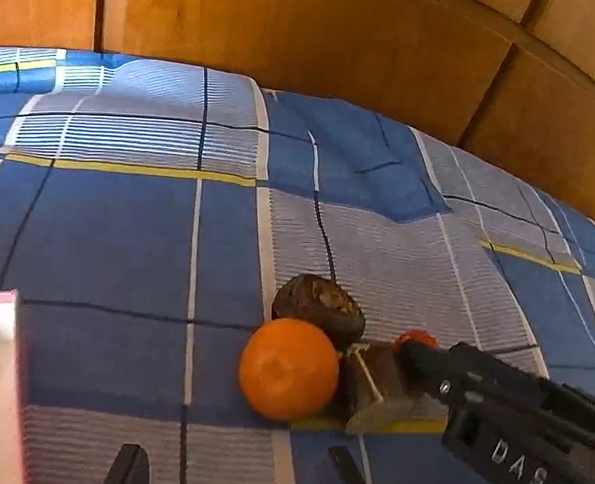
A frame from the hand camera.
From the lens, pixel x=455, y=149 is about 41.1 centimetres away.
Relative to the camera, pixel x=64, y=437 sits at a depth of 13.0 centimetres.
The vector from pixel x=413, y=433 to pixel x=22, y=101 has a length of 33.8 centimetres.
